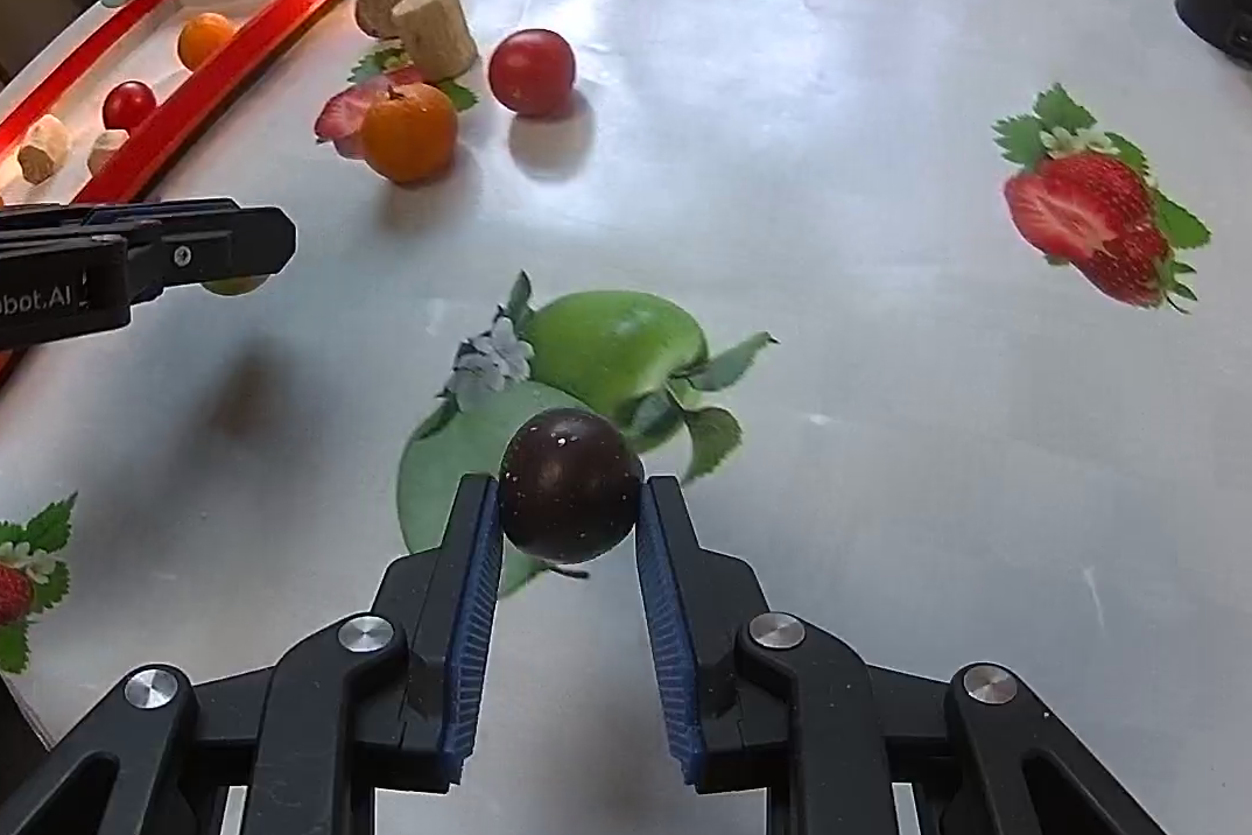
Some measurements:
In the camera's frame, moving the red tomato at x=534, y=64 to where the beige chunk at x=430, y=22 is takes 0.042 m left, 0.028 m up and 0.026 m forward.
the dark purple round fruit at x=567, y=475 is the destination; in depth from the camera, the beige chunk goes closer
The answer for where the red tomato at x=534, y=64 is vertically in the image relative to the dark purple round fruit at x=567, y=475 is up.
